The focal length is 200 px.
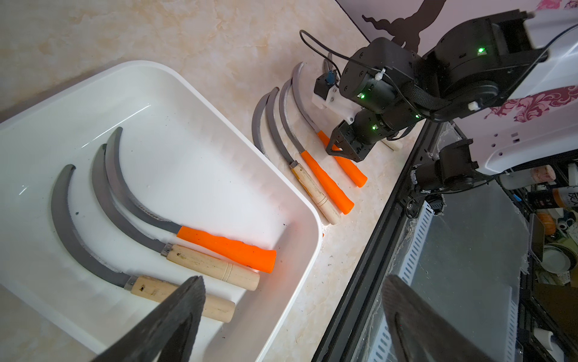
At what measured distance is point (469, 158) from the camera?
398mm

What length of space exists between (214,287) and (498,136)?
535 millimetres

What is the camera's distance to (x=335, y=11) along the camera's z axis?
0.585 meters

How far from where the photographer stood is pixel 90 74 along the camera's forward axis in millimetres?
296

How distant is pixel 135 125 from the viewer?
298 millimetres

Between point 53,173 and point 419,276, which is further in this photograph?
point 419,276

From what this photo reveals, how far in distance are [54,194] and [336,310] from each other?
0.436m

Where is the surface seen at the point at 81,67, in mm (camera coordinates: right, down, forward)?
(-306, -144, 295)

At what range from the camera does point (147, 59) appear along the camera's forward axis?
335mm

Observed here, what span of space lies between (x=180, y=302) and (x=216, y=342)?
262mm

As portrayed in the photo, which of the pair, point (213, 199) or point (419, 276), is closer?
point (213, 199)

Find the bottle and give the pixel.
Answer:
(550, 198)

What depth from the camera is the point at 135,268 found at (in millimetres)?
259

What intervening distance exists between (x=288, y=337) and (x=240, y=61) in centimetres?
47.0

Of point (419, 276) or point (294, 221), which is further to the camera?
point (419, 276)

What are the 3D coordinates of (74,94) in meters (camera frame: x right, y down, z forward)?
(-0.239, -0.081, 0.223)

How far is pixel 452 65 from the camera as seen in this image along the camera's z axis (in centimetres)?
21.6

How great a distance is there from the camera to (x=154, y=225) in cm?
27.7
